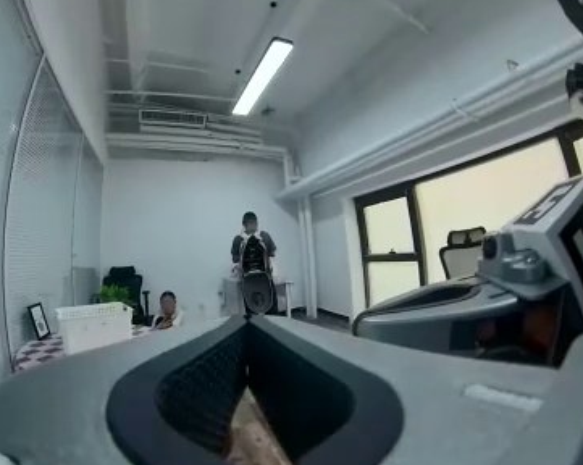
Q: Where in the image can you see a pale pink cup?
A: not in the image
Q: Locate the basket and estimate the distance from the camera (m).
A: <94, 325>, 0.84 metres
